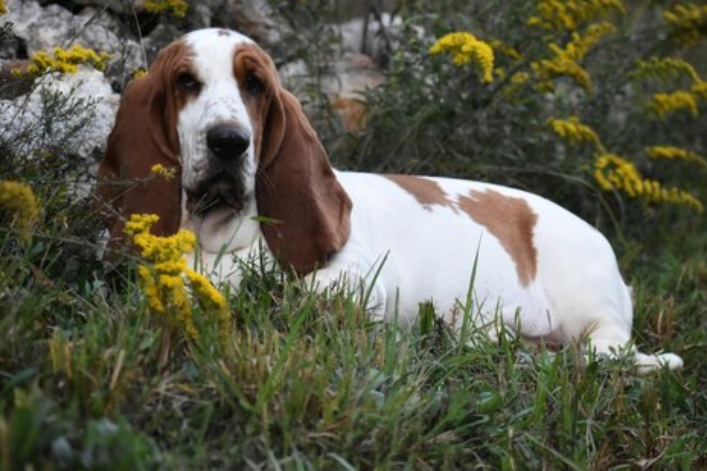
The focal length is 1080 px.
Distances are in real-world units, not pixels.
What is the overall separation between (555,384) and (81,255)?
1.59 metres

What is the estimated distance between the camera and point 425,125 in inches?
212

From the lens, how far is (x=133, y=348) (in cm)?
264

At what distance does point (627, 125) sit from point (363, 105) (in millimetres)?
1991

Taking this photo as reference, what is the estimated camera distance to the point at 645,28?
726 cm

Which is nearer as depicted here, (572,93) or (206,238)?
(206,238)

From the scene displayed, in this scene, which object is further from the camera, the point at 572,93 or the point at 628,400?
the point at 572,93

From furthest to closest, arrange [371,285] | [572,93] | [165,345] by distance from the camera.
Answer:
1. [572,93]
2. [371,285]
3. [165,345]

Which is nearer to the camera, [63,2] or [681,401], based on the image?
[681,401]

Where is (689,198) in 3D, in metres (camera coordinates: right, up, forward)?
(1.81, 0.20, 5.85)

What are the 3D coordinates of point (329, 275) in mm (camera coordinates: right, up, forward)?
(-81, -136, 3734)

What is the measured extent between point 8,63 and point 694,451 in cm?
290

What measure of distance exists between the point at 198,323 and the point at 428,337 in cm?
103

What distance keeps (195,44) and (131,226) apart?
103cm

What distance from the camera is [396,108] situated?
17.1 ft

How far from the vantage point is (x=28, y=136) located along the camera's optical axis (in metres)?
3.54

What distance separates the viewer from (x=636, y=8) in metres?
7.07

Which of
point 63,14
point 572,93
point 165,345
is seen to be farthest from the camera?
point 572,93

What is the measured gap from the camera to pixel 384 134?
5.35 meters

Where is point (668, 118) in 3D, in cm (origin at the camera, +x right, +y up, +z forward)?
(203, 76, 702)

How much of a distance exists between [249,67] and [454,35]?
149cm

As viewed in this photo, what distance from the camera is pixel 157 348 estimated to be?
9.04 ft

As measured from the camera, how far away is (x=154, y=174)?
3.52 m
